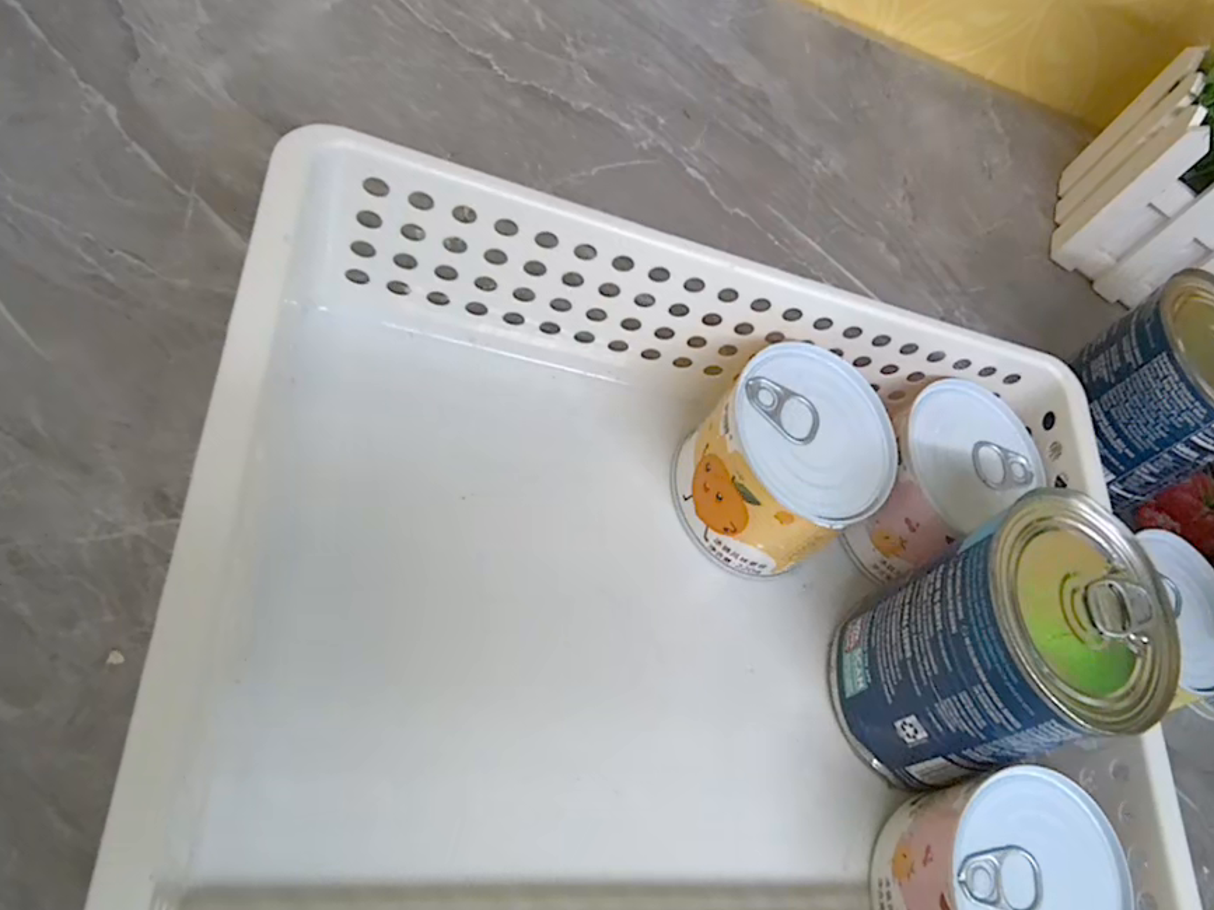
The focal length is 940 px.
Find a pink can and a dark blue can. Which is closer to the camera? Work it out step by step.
Pink can: pixel (1000, 860), depth ~ 33.0 cm
Dark blue can: pixel (1186, 375), depth ~ 43.5 cm
Comparison: 33.0 < 43.5
Answer: pink can
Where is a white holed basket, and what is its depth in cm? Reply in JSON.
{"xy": [486, 766], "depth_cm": 32.4}
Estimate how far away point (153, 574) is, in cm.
30.2
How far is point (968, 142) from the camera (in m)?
0.638
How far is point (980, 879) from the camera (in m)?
0.327
